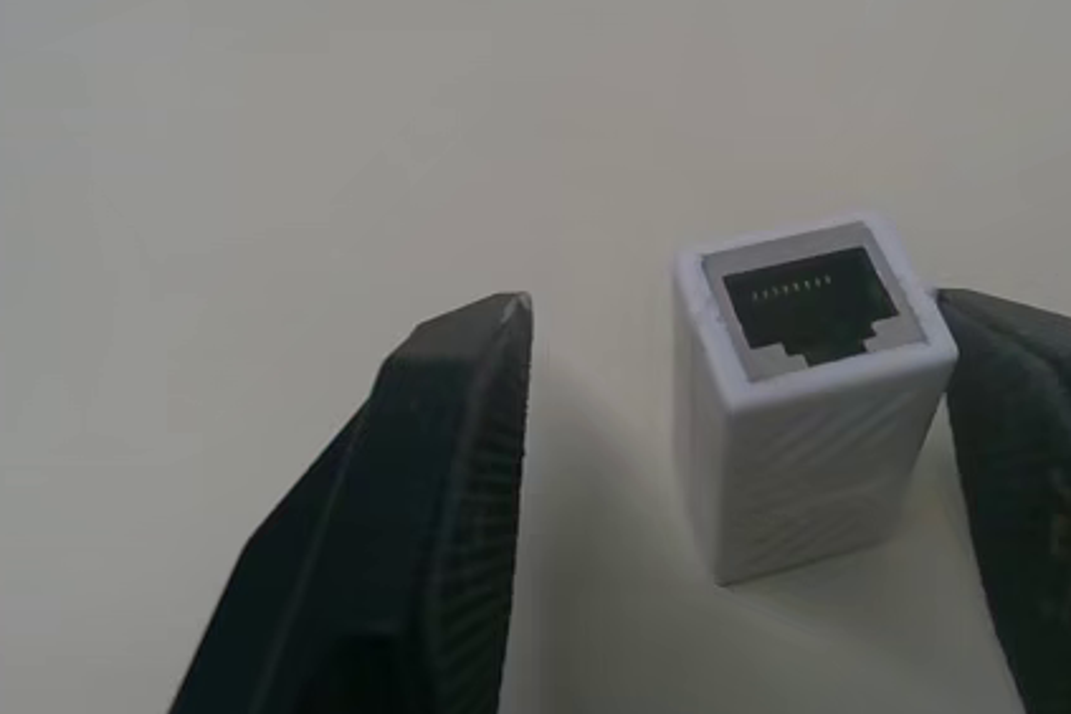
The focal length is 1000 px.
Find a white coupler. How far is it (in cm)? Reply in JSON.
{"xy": [811, 386], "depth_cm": 7.9}
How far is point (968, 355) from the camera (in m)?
0.095
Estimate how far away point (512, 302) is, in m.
0.095
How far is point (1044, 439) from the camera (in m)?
0.076
